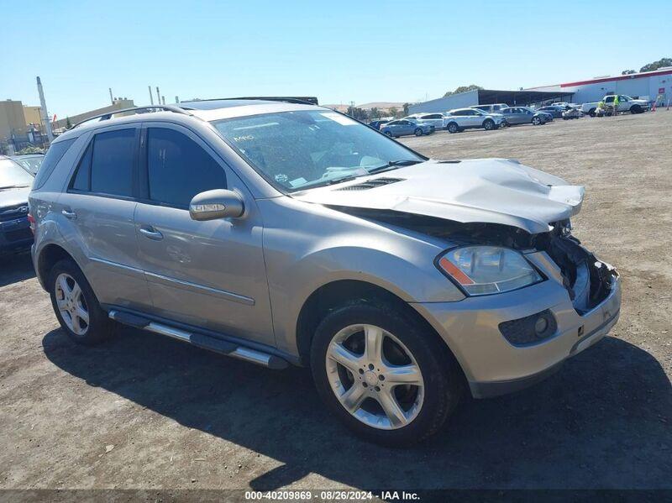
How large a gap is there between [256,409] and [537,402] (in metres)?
1.71

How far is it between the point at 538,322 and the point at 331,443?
1.31 meters

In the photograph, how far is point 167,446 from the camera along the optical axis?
325cm

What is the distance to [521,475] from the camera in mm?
2662

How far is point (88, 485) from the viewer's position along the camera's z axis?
2.97 meters

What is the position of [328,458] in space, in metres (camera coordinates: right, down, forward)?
(-0.04, 1.10, 2.97)

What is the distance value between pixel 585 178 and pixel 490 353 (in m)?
9.73

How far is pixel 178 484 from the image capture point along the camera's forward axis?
2904 millimetres

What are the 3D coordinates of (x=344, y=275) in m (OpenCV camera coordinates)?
(0.05, 0.12, 2.84)

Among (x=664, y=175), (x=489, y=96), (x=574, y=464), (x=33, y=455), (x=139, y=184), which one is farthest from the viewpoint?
(x=489, y=96)

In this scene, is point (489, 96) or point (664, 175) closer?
point (664, 175)

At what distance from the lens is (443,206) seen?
9.20 feet

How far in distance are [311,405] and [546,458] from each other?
142cm

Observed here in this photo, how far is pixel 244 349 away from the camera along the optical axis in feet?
11.2

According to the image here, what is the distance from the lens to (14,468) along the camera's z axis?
10.5ft

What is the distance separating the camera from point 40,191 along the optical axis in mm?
4930

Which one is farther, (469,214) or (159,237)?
(159,237)

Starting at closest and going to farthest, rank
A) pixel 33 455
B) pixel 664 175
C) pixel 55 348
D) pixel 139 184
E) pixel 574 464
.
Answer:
pixel 574 464 < pixel 33 455 < pixel 139 184 < pixel 55 348 < pixel 664 175

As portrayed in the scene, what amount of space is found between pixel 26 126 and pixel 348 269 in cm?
8247

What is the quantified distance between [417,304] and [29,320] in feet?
15.8

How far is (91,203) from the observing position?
4344mm

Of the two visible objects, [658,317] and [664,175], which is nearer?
[658,317]

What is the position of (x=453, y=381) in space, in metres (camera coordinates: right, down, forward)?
(0.58, 0.64, 2.74)
